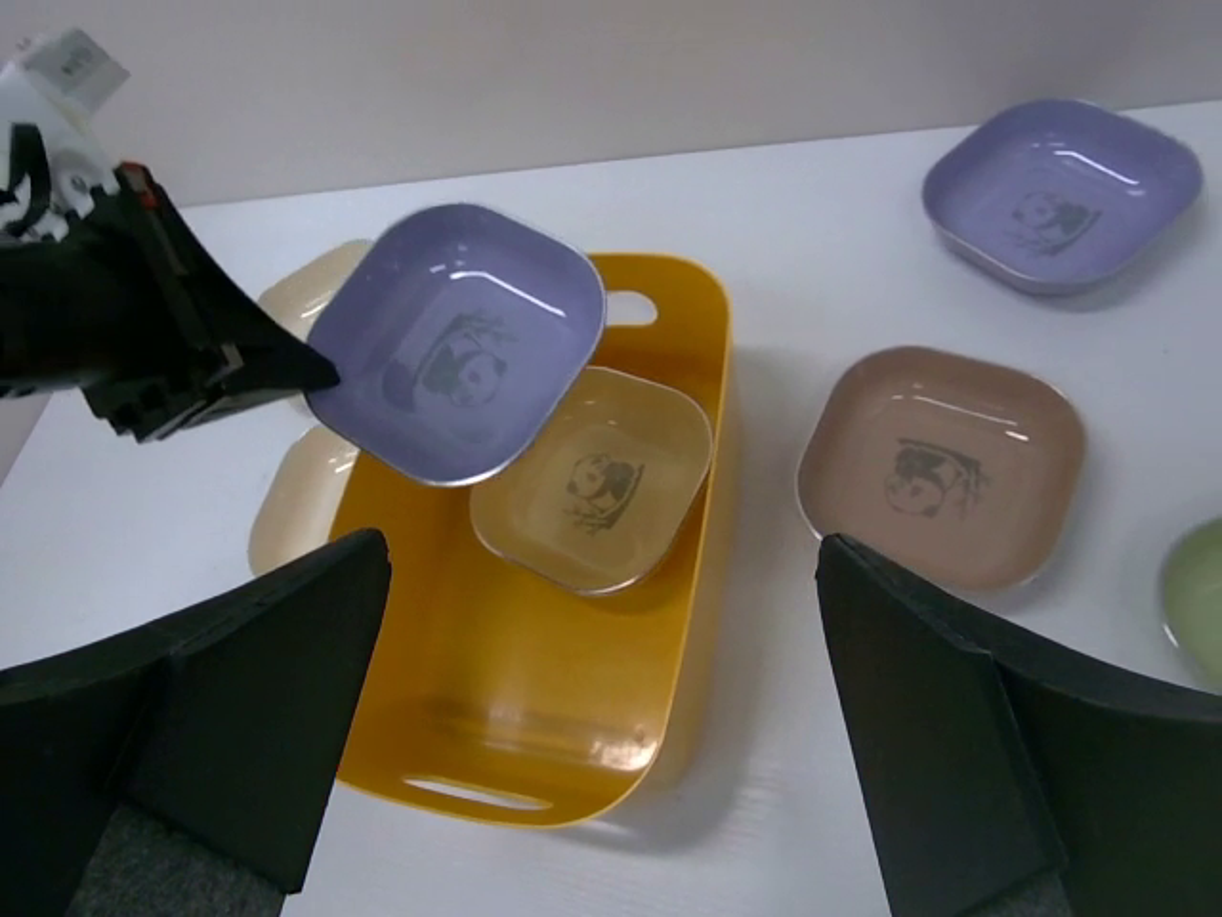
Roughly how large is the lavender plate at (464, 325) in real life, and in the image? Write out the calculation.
True size ~ 14.3 cm
Edge pixels: (374, 454), (530, 227)
Apparent size = sqrt((530 - 374)**2 + (454 - 227)**2) = 275 px
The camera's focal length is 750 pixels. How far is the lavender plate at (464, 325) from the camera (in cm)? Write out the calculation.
Distance from the camera = focal length * true size / apparent size = 750 * 14.3 / 275 = 39.0 cm
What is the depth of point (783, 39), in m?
0.530
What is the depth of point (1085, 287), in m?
0.468
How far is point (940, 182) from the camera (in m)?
0.517
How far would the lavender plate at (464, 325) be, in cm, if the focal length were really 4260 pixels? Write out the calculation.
Distance from the camera = focal length * true size / apparent size = 4260 * 14.3 / 275 = 221.5 cm
